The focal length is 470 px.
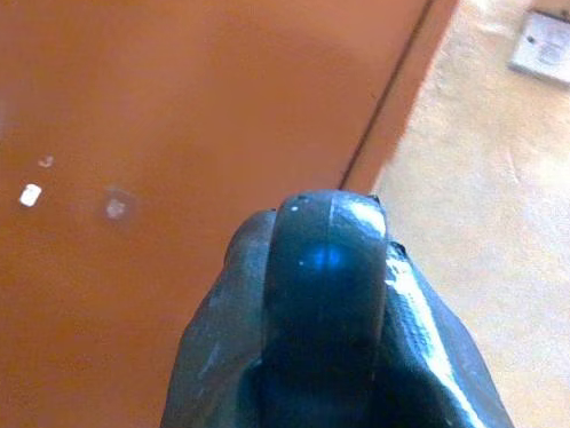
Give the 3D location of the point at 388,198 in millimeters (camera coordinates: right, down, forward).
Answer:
(127, -20, 572)

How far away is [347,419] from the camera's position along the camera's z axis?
6.2cm

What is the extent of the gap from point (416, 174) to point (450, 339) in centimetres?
53.2

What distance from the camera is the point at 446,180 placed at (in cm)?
56.8

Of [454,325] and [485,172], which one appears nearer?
[454,325]

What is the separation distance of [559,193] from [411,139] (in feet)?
0.598

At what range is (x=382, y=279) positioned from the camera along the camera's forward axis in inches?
2.47

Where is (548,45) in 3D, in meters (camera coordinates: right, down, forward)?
(0.330, -0.211, 0.580)

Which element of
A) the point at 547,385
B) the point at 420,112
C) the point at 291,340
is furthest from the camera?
the point at 420,112

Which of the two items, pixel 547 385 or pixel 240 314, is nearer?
pixel 240 314

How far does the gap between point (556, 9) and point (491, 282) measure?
351 millimetres

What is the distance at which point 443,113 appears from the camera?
1.907 feet

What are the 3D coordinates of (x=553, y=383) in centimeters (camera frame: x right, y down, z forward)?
(29.2, 18.4, 51.5)

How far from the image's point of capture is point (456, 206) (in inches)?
22.10

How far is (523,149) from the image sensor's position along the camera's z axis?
56.5 cm

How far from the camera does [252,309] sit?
0.218 feet

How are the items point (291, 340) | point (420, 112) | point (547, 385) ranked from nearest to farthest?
point (291, 340) < point (547, 385) < point (420, 112)

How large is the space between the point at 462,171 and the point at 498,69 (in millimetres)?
140

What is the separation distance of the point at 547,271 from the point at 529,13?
0.325 meters

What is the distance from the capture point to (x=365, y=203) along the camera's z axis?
68mm

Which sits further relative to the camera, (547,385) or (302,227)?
(547,385)

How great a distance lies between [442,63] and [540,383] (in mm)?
393

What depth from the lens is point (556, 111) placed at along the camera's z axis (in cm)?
56.8
